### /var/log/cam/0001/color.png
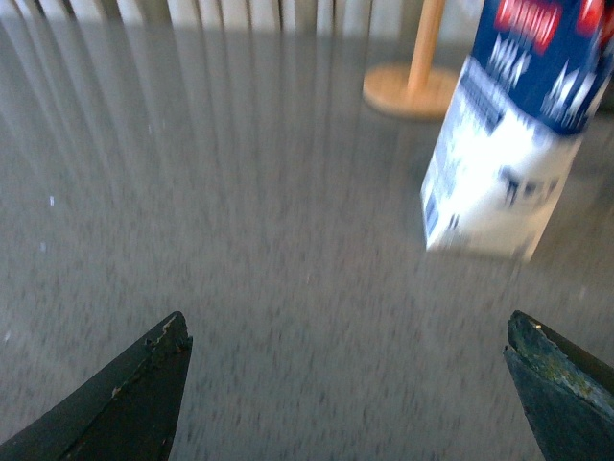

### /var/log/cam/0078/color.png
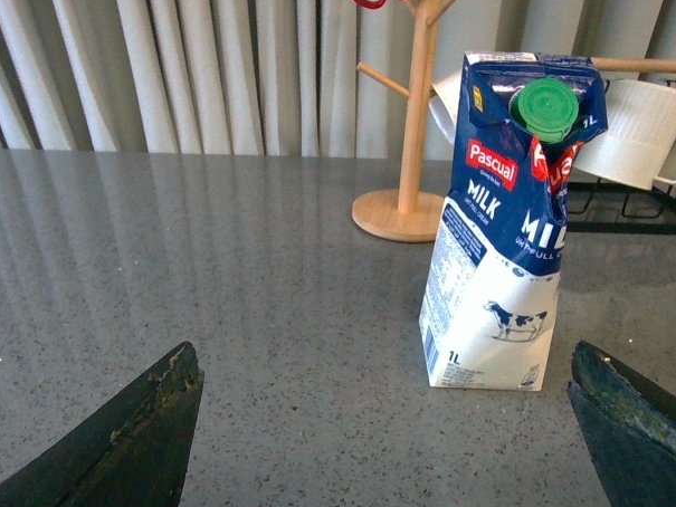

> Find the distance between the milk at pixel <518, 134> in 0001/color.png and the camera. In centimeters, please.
The milk at pixel <518, 134> in 0001/color.png has a depth from the camera of 19 cm.
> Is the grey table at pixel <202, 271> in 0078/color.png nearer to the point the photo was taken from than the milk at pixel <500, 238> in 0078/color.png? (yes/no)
No.
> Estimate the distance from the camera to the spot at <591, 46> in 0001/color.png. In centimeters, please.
The spot at <591, 46> in 0001/color.png has a depth from the camera of 16 cm.
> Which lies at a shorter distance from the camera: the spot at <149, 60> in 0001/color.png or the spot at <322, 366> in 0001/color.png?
Of the spot at <322, 366> in 0001/color.png and the spot at <149, 60> in 0001/color.png, the one nearer the lens is the spot at <322, 366> in 0001/color.png.
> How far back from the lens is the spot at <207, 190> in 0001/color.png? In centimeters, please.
As far as I can tell, the spot at <207, 190> in 0001/color.png is 32 cm from the camera.
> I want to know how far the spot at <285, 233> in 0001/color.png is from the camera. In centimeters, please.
The spot at <285, 233> in 0001/color.png has a depth from the camera of 29 cm.
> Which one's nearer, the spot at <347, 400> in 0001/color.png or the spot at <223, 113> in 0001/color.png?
Comparing the spot at <347, 400> in 0001/color.png with the spot at <223, 113> in 0001/color.png, the nearer to the camera is the spot at <347, 400> in 0001/color.png.
